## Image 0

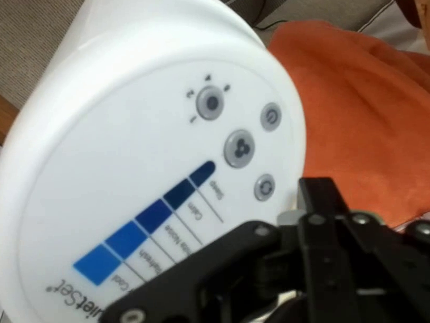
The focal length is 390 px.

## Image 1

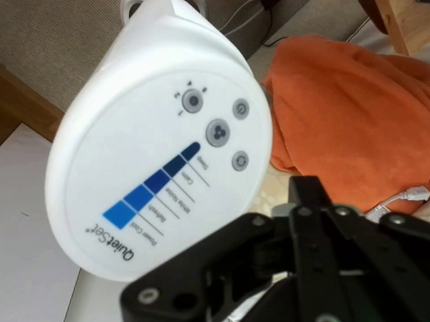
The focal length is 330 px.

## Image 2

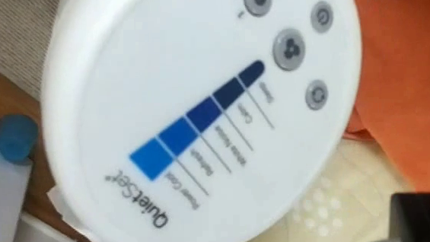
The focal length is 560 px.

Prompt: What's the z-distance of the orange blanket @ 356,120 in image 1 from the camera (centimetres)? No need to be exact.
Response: 51cm

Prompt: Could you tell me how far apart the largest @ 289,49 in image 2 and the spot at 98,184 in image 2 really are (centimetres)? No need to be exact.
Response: 9cm

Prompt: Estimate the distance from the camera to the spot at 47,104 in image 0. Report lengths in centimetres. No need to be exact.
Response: 13cm

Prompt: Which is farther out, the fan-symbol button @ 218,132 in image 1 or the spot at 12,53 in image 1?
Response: the spot at 12,53 in image 1

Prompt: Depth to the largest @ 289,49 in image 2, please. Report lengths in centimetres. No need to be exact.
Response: 22cm

